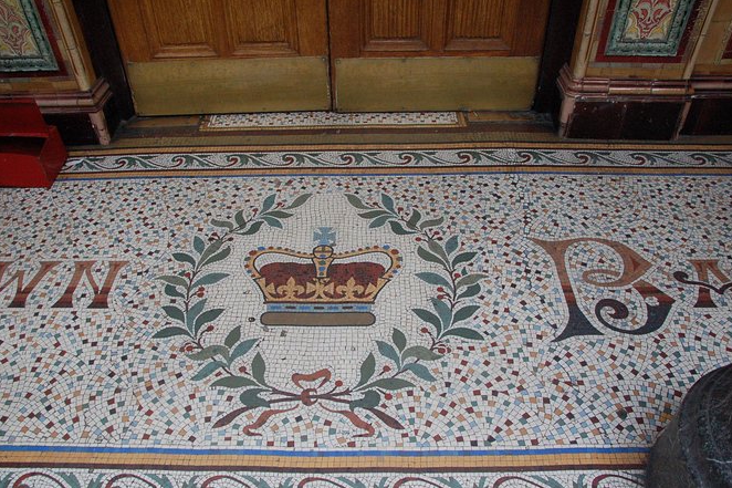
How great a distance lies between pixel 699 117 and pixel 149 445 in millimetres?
2602

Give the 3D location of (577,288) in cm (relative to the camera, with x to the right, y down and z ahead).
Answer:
(73, 15, 206)

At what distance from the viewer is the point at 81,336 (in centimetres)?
192

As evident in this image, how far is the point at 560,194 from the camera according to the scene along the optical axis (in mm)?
2460

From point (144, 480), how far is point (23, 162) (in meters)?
1.58

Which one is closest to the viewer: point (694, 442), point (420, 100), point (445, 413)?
point (694, 442)

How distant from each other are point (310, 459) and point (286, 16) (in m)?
2.01

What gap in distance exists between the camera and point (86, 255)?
87.5 inches

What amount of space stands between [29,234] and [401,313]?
4.87 ft

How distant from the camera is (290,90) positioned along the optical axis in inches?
117

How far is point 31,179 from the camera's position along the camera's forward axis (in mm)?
2540

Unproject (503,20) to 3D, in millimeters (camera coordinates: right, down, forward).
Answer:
(633, -1027, 2761)

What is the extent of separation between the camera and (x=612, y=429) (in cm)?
165

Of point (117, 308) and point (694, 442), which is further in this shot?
point (117, 308)

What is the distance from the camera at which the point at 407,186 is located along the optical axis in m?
2.51

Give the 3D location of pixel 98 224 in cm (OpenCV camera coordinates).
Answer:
(-105, -8, 236)

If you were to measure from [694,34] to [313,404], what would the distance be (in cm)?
214

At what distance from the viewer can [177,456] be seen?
5.30 feet

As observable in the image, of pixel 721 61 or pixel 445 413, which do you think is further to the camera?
pixel 721 61

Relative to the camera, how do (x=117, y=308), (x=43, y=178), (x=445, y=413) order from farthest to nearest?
(x=43, y=178)
(x=117, y=308)
(x=445, y=413)

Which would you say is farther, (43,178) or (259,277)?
(43,178)

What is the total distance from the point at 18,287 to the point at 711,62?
290 centimetres

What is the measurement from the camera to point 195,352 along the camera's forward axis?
73.7 inches
